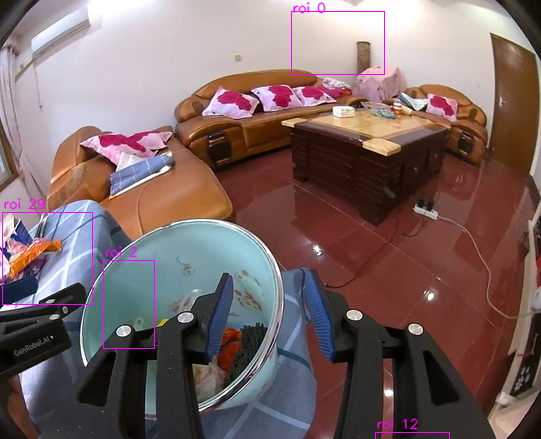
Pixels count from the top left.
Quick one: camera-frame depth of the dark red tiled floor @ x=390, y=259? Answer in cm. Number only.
87.4
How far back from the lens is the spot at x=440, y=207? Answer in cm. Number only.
108.2
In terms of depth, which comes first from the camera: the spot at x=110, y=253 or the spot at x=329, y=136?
spot at x=110, y=253
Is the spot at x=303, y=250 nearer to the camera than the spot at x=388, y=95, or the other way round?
spot at x=303, y=250
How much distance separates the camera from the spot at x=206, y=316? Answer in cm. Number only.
7.7
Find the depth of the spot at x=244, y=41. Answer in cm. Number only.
206.9
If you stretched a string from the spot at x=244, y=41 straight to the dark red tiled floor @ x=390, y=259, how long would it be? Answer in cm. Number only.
293.3
